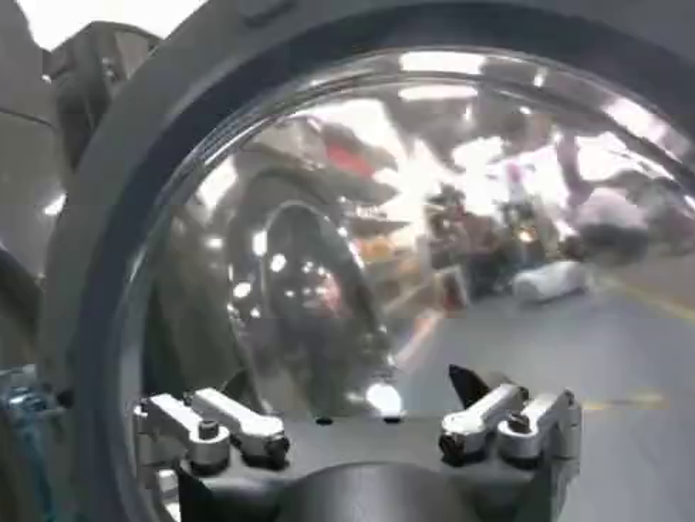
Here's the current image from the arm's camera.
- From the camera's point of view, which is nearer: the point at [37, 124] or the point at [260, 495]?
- The point at [260, 495]
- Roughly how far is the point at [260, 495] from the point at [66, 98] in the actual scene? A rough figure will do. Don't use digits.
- Fifty-three centimetres
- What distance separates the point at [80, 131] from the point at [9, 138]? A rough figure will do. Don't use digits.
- Ten centimetres
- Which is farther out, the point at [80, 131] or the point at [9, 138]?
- The point at [80, 131]
